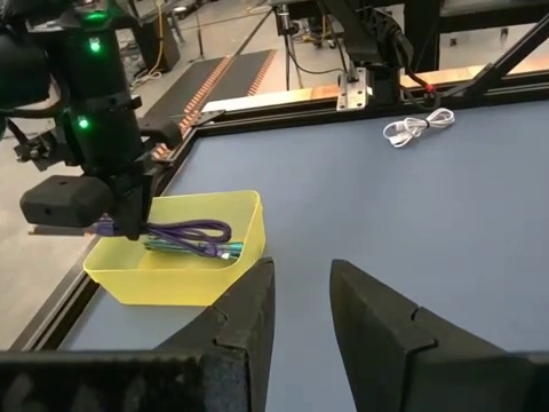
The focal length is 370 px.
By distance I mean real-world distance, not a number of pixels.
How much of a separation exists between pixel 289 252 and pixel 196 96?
311.8cm

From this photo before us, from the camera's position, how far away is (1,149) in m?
3.497

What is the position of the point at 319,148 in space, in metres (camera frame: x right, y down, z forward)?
(0.075, -0.096, 0.619)

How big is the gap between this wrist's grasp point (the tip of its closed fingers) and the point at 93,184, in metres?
0.267

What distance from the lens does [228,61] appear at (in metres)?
3.903

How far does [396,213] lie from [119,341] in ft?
1.161

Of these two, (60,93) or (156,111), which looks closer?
(60,93)

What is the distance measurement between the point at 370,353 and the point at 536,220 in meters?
0.421

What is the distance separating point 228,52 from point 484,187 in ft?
13.593

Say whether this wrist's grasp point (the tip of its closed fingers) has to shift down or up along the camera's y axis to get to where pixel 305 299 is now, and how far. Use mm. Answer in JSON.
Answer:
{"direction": "down", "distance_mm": 78}

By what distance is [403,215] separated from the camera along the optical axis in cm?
45.3

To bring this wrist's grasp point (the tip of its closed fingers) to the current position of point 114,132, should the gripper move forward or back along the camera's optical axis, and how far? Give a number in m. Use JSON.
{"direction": "forward", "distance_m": 0.214}

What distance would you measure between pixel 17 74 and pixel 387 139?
0.491m

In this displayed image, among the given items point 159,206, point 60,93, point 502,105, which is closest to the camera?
point 60,93

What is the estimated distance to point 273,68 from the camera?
3.450m

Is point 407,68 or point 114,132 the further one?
point 407,68

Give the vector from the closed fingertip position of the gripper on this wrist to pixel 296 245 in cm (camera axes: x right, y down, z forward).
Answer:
(1.9, 2.8, 34.5)

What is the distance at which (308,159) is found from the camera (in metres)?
0.599

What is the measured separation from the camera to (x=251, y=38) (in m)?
4.157

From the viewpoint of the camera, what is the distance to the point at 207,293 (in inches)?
15.42

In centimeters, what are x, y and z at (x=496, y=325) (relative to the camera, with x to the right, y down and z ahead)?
(19.5, 10.5, 32.2)

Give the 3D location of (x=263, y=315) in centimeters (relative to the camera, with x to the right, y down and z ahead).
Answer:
(-0.2, 2.2, 7.4)

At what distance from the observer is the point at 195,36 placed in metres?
4.898

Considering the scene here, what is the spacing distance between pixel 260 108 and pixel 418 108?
30.2 cm

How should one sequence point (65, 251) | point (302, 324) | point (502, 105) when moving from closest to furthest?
point (302, 324)
point (502, 105)
point (65, 251)

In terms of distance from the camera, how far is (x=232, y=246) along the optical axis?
445 mm
